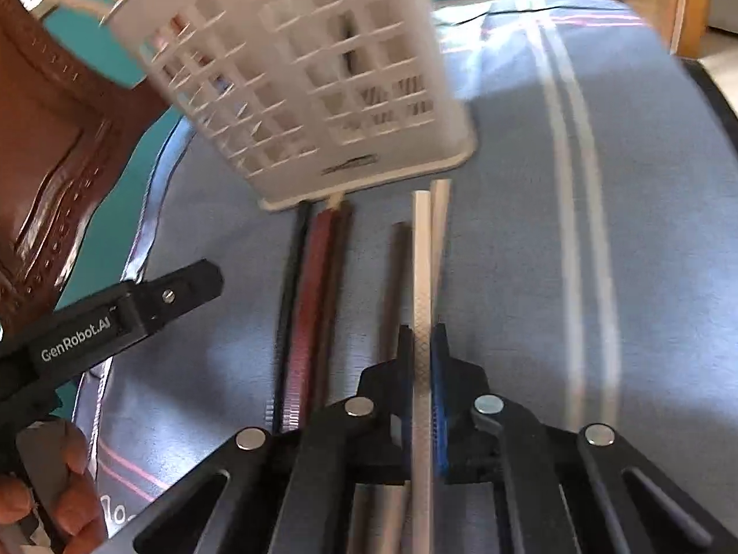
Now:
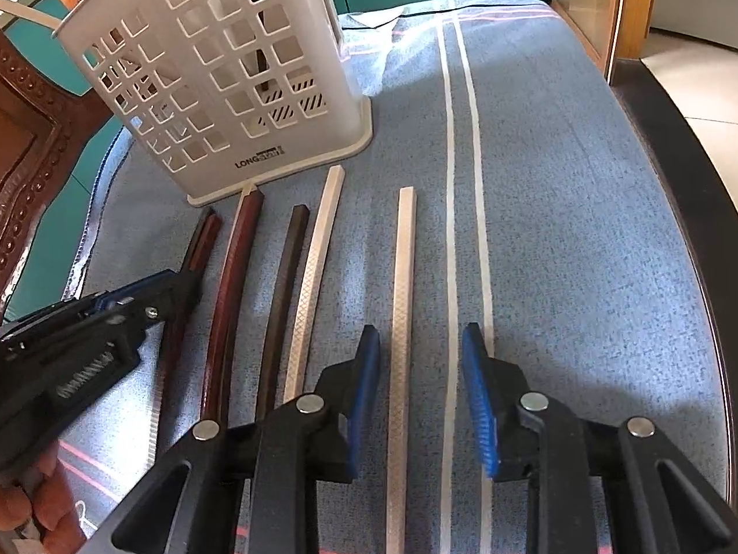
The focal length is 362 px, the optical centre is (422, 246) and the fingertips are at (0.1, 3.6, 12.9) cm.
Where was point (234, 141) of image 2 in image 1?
[323, 145]
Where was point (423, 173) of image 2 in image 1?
[535, 194]
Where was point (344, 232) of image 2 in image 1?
[448, 253]
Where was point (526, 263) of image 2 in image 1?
[647, 301]
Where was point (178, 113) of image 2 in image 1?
[260, 112]
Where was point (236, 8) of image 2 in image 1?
out of view
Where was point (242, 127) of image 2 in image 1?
[334, 132]
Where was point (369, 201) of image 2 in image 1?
[475, 220]
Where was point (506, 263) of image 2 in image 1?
[628, 300]
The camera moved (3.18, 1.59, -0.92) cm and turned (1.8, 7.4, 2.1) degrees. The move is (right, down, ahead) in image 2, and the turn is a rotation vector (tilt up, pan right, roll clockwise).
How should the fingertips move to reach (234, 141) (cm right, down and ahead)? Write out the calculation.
In image 1: (323, 145)
Lens distortion: too large to triangulate
Depth by eye: about 18.1 cm
Right of the camera: about -10.8 cm
Down from the camera: about -6.0 cm
From the fingertips = (right, down, depth) - fingertips = (-10.8, -6.0, 18.1) - (0.1, 3.6, 12.9) = (-10.9, -9.6, 5.2) cm
Would the fingertips close on that exact spot? no
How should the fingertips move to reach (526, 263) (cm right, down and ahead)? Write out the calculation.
In image 1: (647, 301)
Lens distortion: too large to triangulate
Depth by eye: about 14.1 cm
Right of the camera = (x - centre x) * depth / focal length = (526 - 422) * 14.1 / 362 = 4.1 cm
Down from the camera = (y - centre y) * depth / focal length = (263 - 246) * 14.1 / 362 = 0.7 cm
From the fingertips = (right, down, depth) - fingertips = (4.1, 0.7, 14.1) - (0.1, 3.6, 12.9) = (4.0, -2.9, 1.2) cm
Would the fingertips close on that exact spot? no
